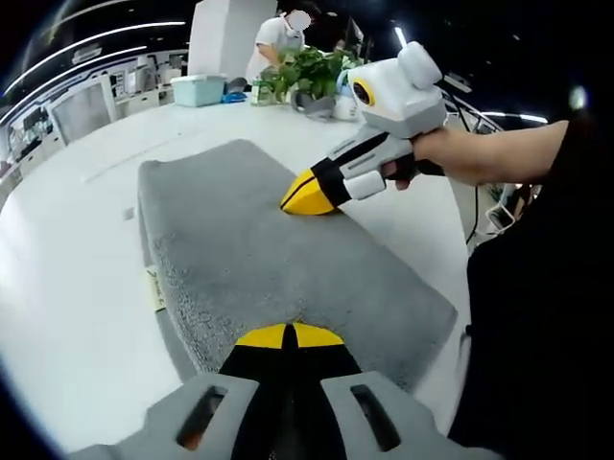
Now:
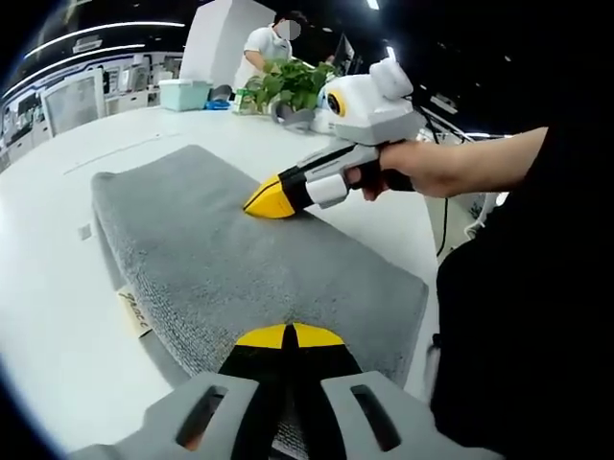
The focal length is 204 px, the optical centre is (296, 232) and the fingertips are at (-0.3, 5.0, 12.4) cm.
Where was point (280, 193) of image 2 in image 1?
[319, 190]
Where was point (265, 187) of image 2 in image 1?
[301, 183]
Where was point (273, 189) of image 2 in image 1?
[311, 186]
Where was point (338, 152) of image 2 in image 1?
[369, 142]
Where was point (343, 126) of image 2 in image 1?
[374, 116]
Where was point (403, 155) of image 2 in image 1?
[436, 145]
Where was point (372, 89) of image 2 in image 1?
[401, 78]
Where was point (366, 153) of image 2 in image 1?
[401, 146]
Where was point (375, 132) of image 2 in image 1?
[410, 125]
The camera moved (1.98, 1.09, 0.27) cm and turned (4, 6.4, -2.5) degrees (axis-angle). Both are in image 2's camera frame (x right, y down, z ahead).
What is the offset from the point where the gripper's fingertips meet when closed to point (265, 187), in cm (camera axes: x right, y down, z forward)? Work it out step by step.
Same point in image 1: (301, 183)
Lens distortion: too large to triangulate
Depth ≈ 19.5 cm
Right of the camera ≈ -3.1 cm
Down from the camera ≈ -4.4 cm
From the fingertips = (right, down, depth) - fingertips = (-3.1, -4.4, 19.5) - (-0.3, 5.0, 12.4) = (-2.8, -9.4, 7.1) cm
Between the fingers? no
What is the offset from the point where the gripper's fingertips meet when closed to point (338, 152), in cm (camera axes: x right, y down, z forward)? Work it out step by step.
Same point in image 1: (369, 142)
Lens distortion: too large to triangulate
Depth ≈ 19.5 cm
Right of the camera ≈ 4.2 cm
Down from the camera ≈ -8.2 cm
From the fingertips = (right, down, depth) - fingertips = (4.2, -8.2, 19.5) - (-0.3, 5.0, 12.4) = (4.5, -13.2, 7.1) cm
Between the fingers? no
